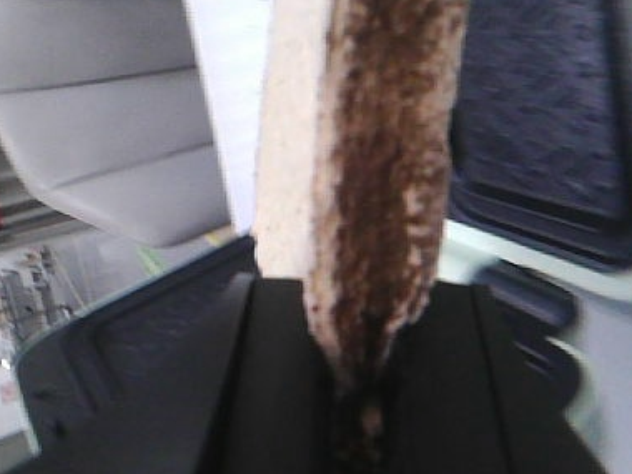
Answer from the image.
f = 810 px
**How much distance separates the camera from pixel x=418, y=72 (m)? Answer in a sentence.**
The distance between the camera and pixel x=418, y=72 comes out to 0.090 meters.

**From where the camera stands, is pixel x=218, y=210 or pixel x=350, y=55 closer? Answer in a sentence.**
Looking at pixel x=218, y=210 and pixel x=350, y=55, what sits nearer the lens is pixel x=350, y=55.

**What depth would a depth sensor at the camera report for pixel x=587, y=163 (m)? Answer in a sentence.**
By my estimate, pixel x=587, y=163 is 0.266 meters from the camera.

**Pixel x=47, y=77 is less than 0.9 meters from camera, true? (Y/N)**
N

**Report the depth value at pixel x=295, y=310. In m, please. Answer in a sentence.**
Pixel x=295, y=310 lies at roughly 0.104 meters from the camera.

